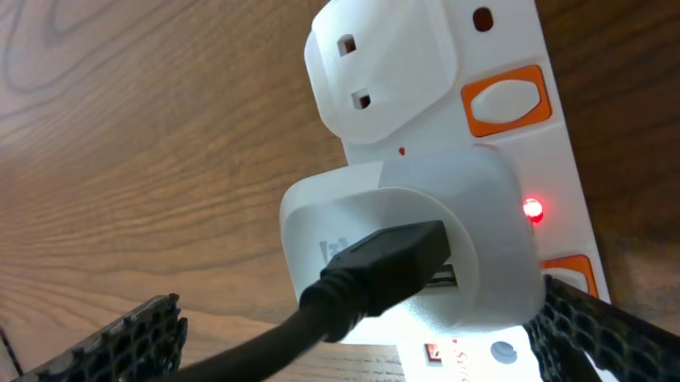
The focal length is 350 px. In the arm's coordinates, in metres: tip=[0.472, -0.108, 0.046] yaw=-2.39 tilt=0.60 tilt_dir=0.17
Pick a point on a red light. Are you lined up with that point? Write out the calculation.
Red light: at (534, 205)
Going straight down, the gripper lands at: (405, 259)
Offset right in the picture ≈ 0.046 m
Offset up in the picture ≈ 0.030 m
Picture right, in the arm's axes = (cos(yaw), sin(yaw)) = (cos(-2.39), sin(-2.39)) = (-0.731, -0.683)
Picture up, in the arm's axes = (-sin(yaw), cos(yaw)) = (0.683, -0.731)
Move = offset right × picture right + offset up × picture up = 0.046 × (-0.731, -0.683) + 0.030 × (0.683, -0.731) = (-0.013, -0.053) m
Target = tip + move = (0.472, -0.108) + (-0.013, -0.053) = (0.459, -0.161) m
Length of the move = √((-0.013)² + (-0.053)²) = 0.055 m
Lined up (within 0.02 m)? 0.055 ≥ 0.02, so no
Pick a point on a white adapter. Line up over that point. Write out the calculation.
White adapter: at (457, 189)
Going straight down, the gripper lands at: (405, 259)
Offset right in the picture ≈ 0.031 m
Offset up in the picture ≈ 0.036 m
Picture right, in the arm's axes = (cos(yaw), sin(yaw)) = (cos(-2.39), sin(-2.39)) = (-0.731, -0.683)
Picture up, in the arm's axes = (-sin(yaw), cos(yaw)) = (0.683, -0.731)
Move = offset right × picture right + offset up × picture up = 0.031 × (-0.731, -0.683) + 0.036 × (0.683, -0.731) = (0.002, -0.047) m
Target = tip + move = (0.472, -0.108) + (0.002, -0.047) = (0.474, -0.155) m
Length of the move = √(0.002² + (-0.047)²) = 0.047 m
Lined up already (within 0.02 m)? 0.047 ≥ 0.02, so no
